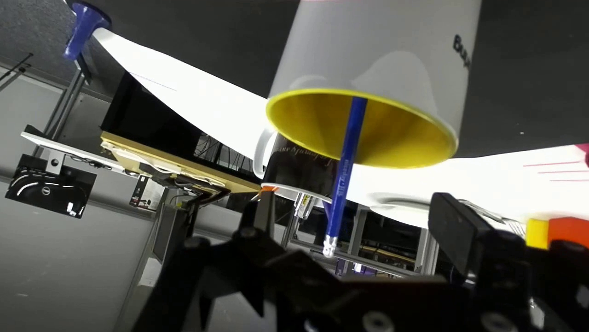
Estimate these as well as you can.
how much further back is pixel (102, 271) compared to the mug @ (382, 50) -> 336 centimeters.
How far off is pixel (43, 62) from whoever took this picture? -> 286 centimeters.
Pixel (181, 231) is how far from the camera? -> 141 centimeters.
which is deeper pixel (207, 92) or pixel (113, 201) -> Pixel (113, 201).
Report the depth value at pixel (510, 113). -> 25 centimeters.
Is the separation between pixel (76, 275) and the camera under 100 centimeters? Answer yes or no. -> No.
